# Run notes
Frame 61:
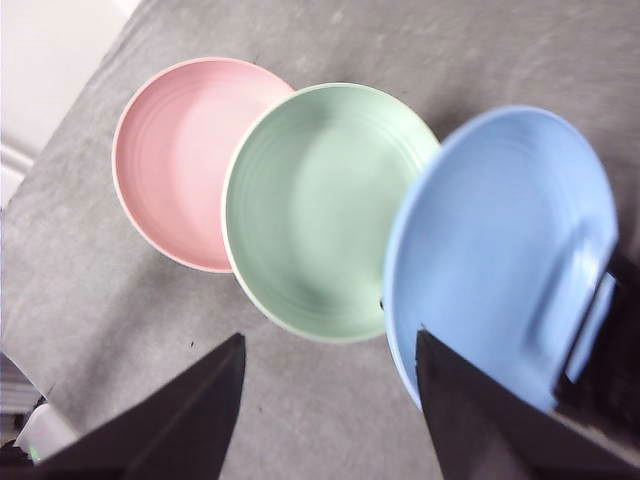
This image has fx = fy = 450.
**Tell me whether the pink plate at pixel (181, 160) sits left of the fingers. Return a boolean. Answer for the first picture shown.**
True

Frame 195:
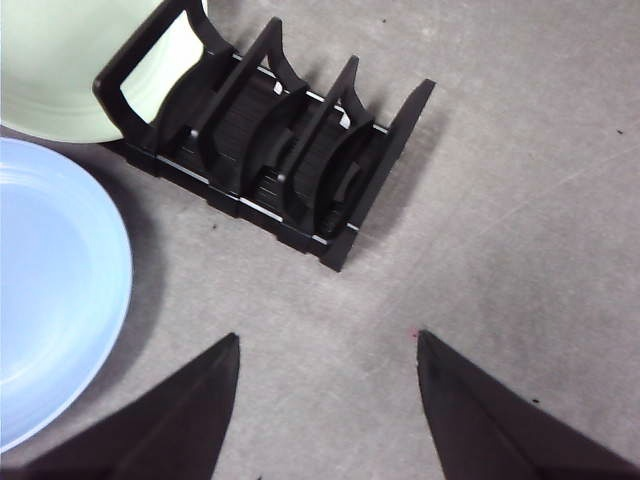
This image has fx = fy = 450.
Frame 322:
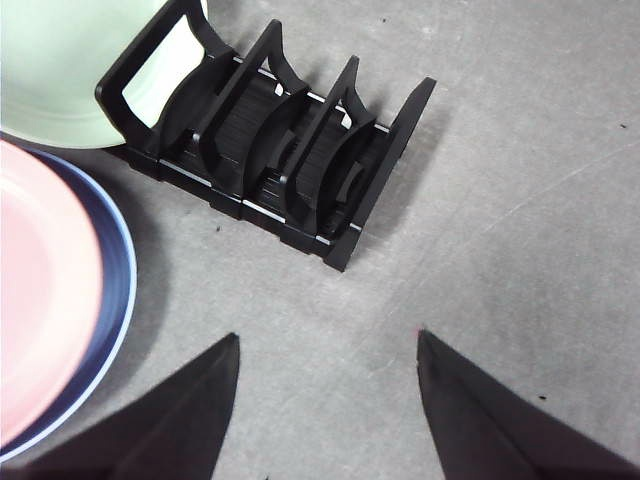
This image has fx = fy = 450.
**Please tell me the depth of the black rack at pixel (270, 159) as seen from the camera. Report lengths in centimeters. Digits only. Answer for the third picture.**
32.9

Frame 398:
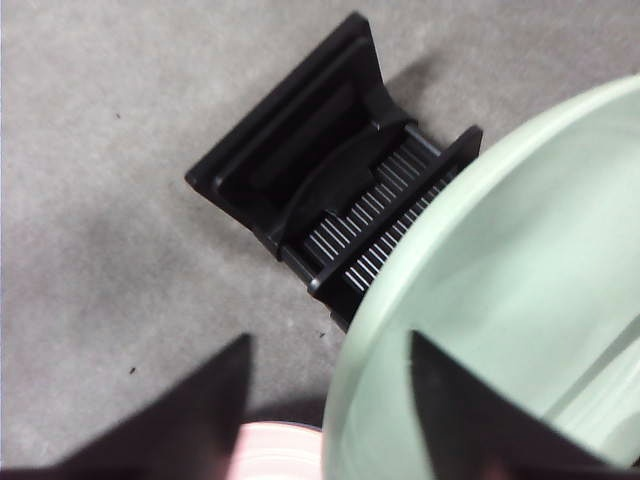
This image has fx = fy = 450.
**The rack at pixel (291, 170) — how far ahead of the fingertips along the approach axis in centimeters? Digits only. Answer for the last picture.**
13.6

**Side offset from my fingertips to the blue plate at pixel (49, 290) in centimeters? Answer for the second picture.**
left by 17.6

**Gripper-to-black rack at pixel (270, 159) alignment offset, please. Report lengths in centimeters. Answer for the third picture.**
left by 4.2; up by 0.7

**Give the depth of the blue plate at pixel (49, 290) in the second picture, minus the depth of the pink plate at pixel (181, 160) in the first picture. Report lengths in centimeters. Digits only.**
-14.9

